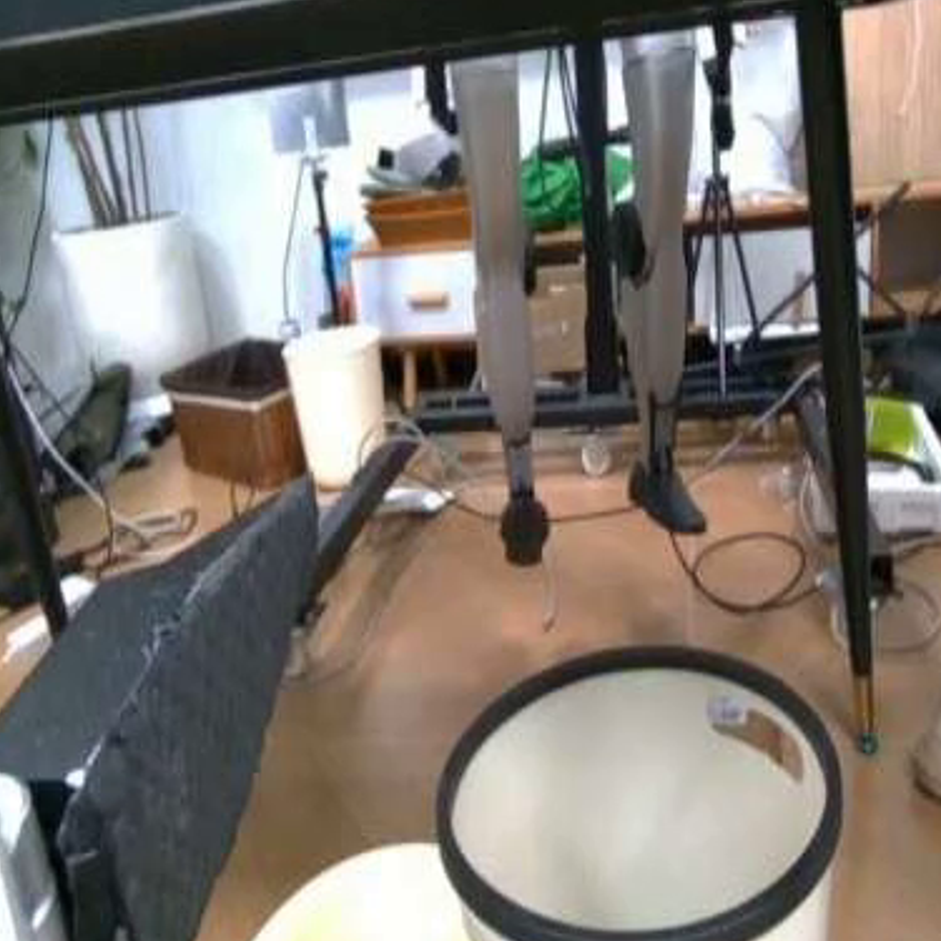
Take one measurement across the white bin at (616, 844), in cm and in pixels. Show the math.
Real size ~ 20.7 cm
Edge pixels: (440, 844), (836, 844)
Apparent size = 836 - 440 = 396 px
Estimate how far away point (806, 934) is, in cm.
40.9
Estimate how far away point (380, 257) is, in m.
2.39
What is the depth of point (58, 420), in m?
2.40
